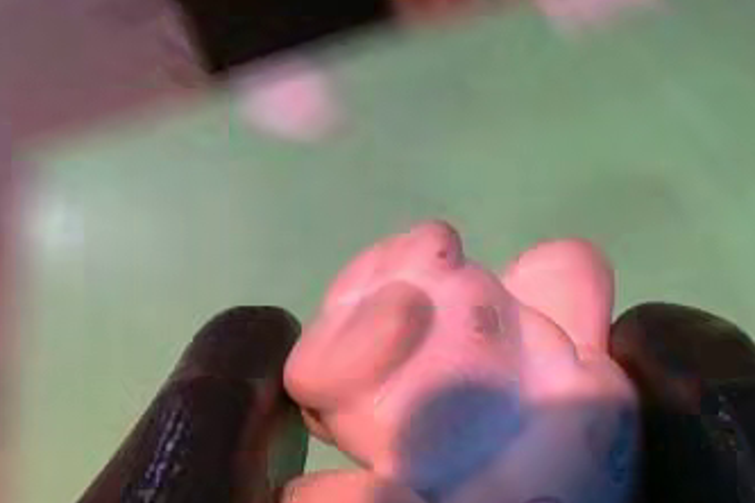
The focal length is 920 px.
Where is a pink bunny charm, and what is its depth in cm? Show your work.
Pixel: (468, 384)
Opposite edges: (337, 444), (638, 460)
Apparent span = sqrt((638 - 337)^2 + (460 - 444)^2) = 301 px
Physical span: about 2.6 cm
Distance = focal length * physical span / apparent span = 920 * 2.6 / 301 = 7.9 cm
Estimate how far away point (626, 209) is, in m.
0.299
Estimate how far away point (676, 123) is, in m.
0.322
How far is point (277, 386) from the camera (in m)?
0.083
